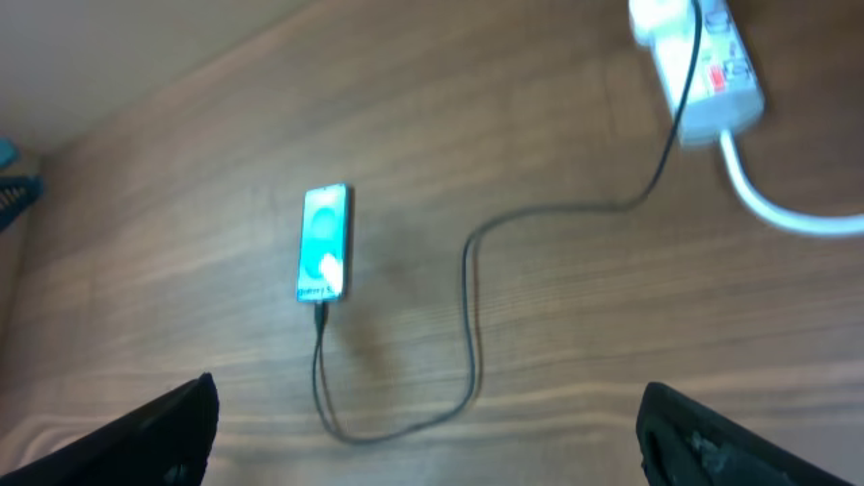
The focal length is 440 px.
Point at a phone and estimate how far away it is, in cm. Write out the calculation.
Position in the image: (326, 234)
Opposite edges: (321, 301), (327, 186)
Span in pixels = sqrt((327 - 321)^2 + (301 - 186)^2) = 115 px
Physical span: about 14.7 cm
Depth = focal length * physical span / span in pixels = 440 * 14.7 / 115 = 56.2 cm
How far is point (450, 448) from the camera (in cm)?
42.3
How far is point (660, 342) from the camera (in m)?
0.372
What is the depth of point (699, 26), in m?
0.397
